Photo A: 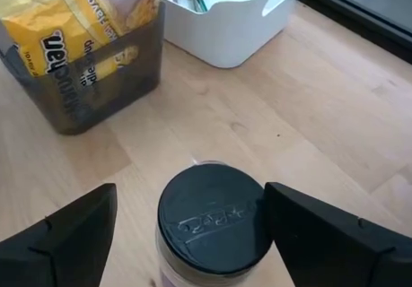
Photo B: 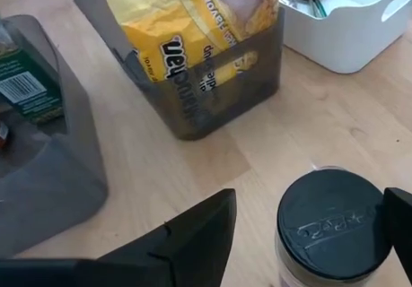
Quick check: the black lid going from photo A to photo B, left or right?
Right.
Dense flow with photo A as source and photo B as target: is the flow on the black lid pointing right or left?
Right.
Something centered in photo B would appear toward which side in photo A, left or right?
Left.
